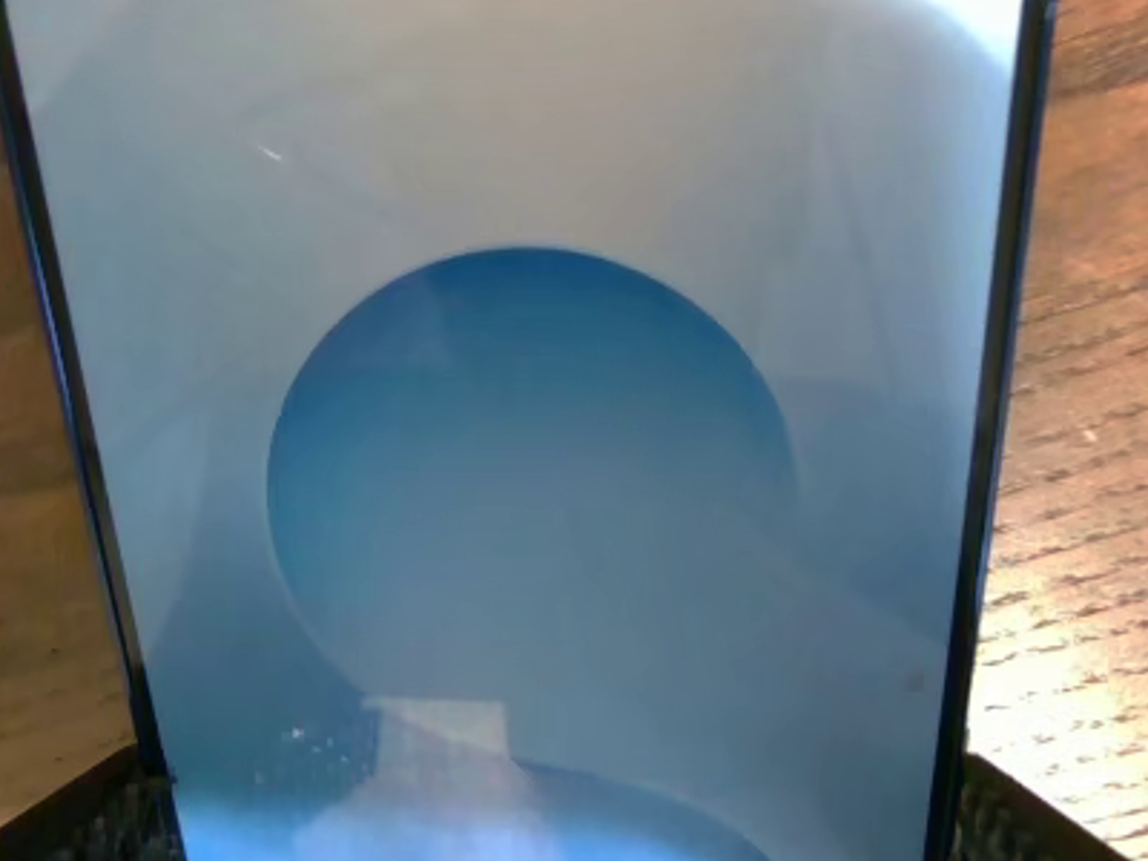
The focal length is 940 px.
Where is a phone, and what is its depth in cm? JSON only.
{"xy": [529, 233], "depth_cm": 7.6}
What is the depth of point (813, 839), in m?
0.091
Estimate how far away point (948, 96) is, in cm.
7.3
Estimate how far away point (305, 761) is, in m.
0.089
